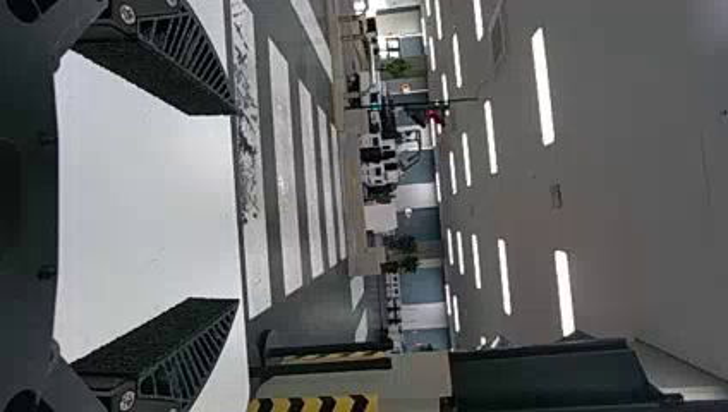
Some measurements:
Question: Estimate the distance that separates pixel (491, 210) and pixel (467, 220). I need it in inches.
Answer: 92.9 in

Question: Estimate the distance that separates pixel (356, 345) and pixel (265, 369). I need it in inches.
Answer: 24.7 in

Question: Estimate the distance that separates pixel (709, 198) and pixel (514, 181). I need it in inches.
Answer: 132.7 in

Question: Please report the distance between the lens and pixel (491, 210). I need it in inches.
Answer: 266.8 in

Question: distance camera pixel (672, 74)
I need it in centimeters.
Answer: 220.9 cm

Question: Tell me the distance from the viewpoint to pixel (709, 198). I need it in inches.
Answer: 79.3 in

